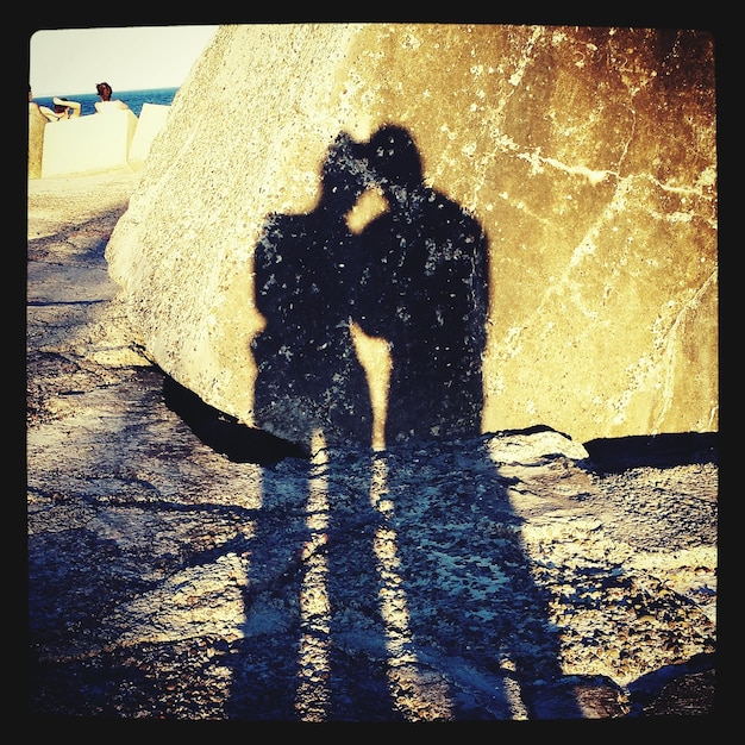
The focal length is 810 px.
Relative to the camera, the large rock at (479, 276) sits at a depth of 156.1 in.
